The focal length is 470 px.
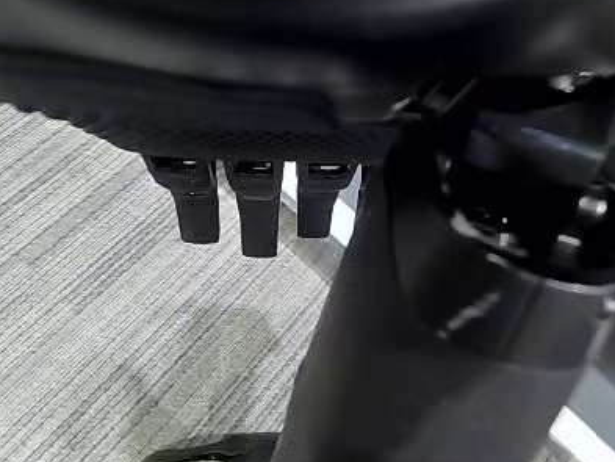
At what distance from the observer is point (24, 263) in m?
0.537

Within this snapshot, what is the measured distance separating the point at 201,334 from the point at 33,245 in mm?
213

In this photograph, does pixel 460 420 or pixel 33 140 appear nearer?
pixel 460 420

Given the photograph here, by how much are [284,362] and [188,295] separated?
0.465 ft

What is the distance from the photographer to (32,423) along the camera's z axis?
1.630ft

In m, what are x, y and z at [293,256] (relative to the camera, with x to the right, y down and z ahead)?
(-0.018, 0.033, 0.616)

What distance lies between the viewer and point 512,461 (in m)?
0.060

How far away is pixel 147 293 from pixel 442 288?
21.57 inches

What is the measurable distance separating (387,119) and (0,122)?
63.3cm

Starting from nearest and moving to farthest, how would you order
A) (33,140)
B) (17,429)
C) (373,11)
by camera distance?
(373,11) < (17,429) < (33,140)

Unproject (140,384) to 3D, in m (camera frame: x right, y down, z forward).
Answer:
(-0.188, 0.172, 0.530)

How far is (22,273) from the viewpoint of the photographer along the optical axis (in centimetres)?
53.4

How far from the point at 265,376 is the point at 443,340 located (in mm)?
537

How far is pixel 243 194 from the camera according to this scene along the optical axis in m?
0.136

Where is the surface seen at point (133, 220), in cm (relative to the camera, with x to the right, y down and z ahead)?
(-21.0, -1.3, 58.0)

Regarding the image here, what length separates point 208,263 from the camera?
1.926ft

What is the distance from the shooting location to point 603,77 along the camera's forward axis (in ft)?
0.166

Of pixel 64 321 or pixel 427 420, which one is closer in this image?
pixel 427 420

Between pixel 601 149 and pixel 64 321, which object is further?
pixel 64 321

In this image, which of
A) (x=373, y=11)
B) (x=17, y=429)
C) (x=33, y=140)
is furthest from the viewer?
(x=33, y=140)

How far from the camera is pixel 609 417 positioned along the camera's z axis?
1.624 ft

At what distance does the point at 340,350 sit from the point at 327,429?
1.3cm

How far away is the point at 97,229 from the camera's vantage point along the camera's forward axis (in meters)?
0.566
